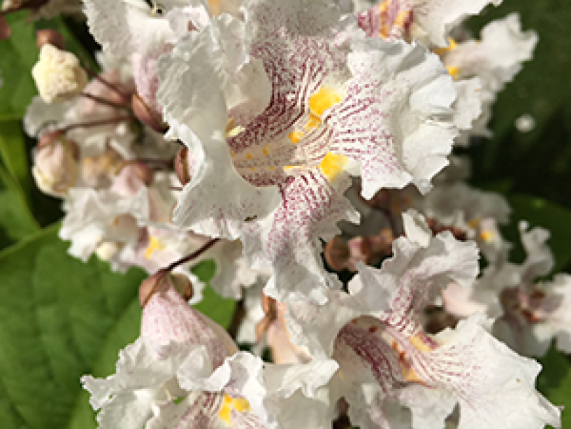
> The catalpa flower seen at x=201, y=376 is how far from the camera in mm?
Seen from the camera, the catalpa flower seen at x=201, y=376 lies at a depth of 145 millimetres.
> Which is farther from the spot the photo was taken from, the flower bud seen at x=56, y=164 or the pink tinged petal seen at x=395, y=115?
Of the flower bud seen at x=56, y=164 and the pink tinged petal seen at x=395, y=115, the one with the larger depth is the flower bud.
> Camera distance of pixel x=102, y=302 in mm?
Measured from the camera, pixel x=102, y=302 is 196 millimetres away.
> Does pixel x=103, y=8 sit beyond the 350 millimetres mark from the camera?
no
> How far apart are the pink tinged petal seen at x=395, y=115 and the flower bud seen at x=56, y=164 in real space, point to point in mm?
The distance from the pink tinged petal seen at x=395, y=115 to the flower bud seen at x=56, y=164 is 81 millimetres.
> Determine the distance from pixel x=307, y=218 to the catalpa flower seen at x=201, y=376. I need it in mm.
As the crow flies, pixel x=307, y=218 to the catalpa flower seen at x=201, y=376 is 32 millimetres.
